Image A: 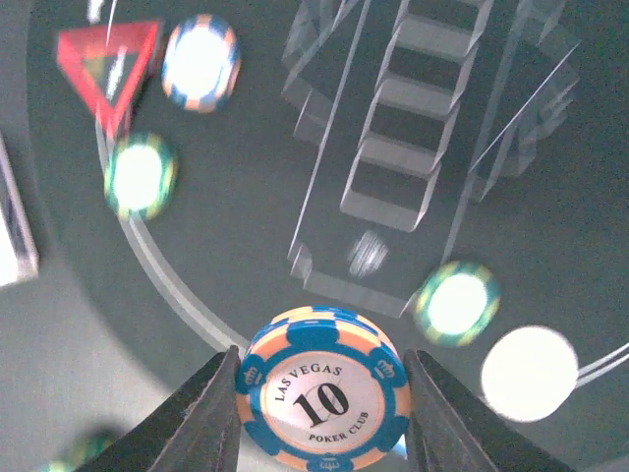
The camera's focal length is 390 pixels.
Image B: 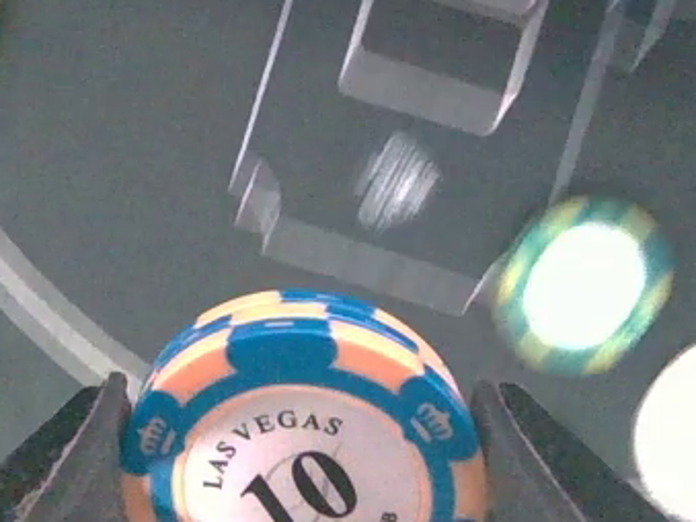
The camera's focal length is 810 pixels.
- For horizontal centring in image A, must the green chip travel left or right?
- Left.
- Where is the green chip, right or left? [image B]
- Right.
